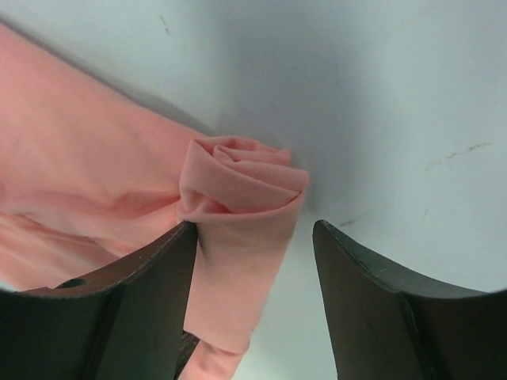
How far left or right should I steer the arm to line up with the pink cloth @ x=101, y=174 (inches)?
3.4 in left
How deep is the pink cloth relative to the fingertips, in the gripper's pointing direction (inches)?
approximately 1.4 in
